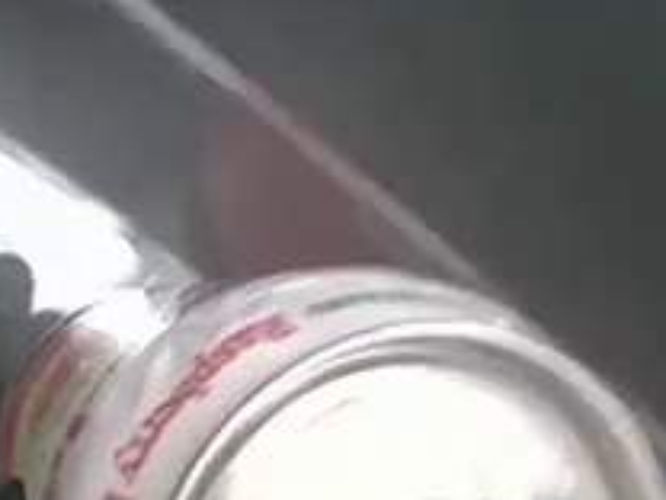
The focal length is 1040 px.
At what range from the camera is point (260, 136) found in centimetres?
22.5

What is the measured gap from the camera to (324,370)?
0.09 metres

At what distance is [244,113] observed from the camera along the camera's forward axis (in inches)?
8.82

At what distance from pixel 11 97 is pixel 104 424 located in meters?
0.12

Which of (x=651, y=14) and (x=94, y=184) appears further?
(x=651, y=14)

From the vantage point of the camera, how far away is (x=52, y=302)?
0.21m

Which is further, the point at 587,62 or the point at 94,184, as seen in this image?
the point at 587,62

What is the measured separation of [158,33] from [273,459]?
0.481 feet

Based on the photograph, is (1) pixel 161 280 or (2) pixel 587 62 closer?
(1) pixel 161 280

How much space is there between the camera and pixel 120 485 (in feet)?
0.30

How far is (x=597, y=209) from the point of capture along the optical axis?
25.4cm

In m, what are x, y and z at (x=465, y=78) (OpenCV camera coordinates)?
(0.030, -0.039, 0.243)

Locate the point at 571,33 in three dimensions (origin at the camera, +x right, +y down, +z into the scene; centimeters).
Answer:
(5.6, -5.1, 25.4)

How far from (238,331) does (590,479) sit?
36 millimetres

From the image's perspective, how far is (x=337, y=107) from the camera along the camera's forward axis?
0.760 ft

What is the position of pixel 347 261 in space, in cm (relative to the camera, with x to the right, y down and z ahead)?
(0.3, 0.3, 23.0)

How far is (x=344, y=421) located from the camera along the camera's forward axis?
92mm

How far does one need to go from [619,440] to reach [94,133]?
0.14 meters

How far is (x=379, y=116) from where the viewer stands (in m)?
0.23

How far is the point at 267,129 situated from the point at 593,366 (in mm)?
97
